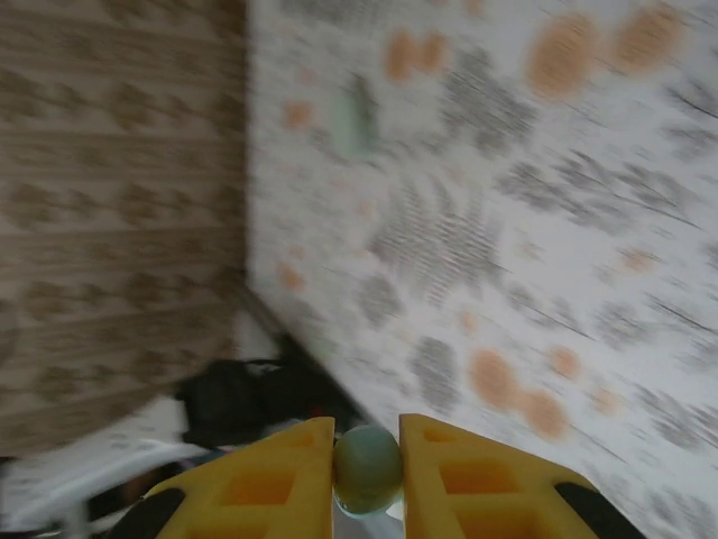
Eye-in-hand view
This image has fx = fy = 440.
### Depth to the pale earbud seen at (369, 469), please. In millimetres, please.
79

### What distance is there between the pale earbud seen at (369, 469) and point (135, 301), in millimetres?
733

### Now determine: point (633, 53) or point (265, 255), which is farther from the camera?
point (265, 255)

### How far does the camera sit from point (352, 40), in millimetres?
394

